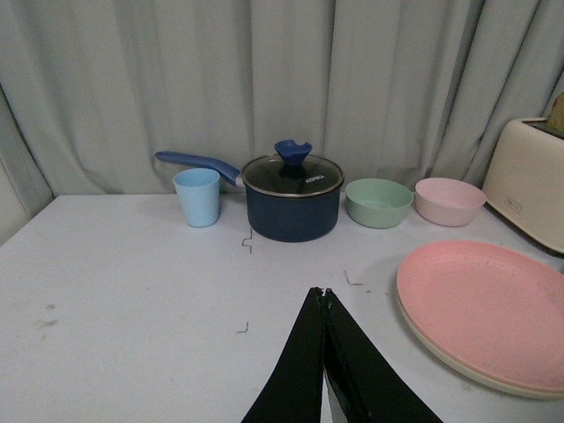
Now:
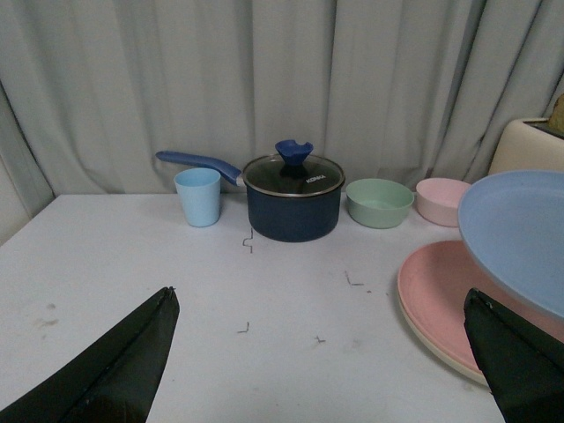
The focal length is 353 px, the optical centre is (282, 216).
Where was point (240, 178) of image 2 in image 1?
[239, 178]
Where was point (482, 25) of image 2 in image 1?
[481, 25]
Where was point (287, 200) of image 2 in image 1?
[286, 200]
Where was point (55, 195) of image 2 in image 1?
[55, 195]
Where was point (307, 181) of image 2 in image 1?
[307, 182]
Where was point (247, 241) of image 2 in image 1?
[246, 241]
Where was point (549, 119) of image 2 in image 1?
[548, 119]
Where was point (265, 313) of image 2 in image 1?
[264, 313]
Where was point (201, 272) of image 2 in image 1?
[200, 273]
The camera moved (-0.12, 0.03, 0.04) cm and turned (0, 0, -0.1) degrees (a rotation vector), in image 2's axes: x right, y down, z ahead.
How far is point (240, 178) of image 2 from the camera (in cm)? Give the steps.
Same point in image 1: (239, 178)
Lens distortion: small
With the camera's turn undone = (239, 178) rotated by (0, 0, 0.1) degrees = (239, 178)
Disparity in x = 239 - 240 = -1 px, too small to triangulate
Depth by eye: about 60.7 cm
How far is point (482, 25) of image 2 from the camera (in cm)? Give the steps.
Same point in image 1: (481, 25)
Lens distortion: small
With the camera's turn undone = (481, 25) rotated by (0, 0, 0.1) degrees = (481, 25)
Disparity in x = 481 - 482 = -1 px, too small to triangulate
Depth by eye: about 53.7 cm
